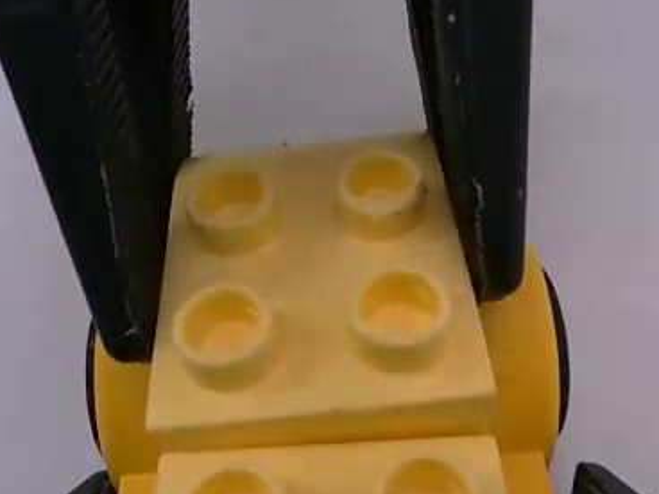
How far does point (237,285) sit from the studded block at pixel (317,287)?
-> 0.3 inches
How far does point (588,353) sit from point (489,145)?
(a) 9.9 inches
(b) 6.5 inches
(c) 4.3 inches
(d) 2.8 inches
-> (d) 2.8 inches
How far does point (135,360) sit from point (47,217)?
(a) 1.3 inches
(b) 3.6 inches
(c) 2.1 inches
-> (b) 3.6 inches
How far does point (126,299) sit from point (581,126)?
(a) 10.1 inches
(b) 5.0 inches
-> (b) 5.0 inches
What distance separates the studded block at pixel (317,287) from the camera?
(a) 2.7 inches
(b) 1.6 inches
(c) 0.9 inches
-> (a) 2.7 inches
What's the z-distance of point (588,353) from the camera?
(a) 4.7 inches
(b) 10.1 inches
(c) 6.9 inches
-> (a) 4.7 inches
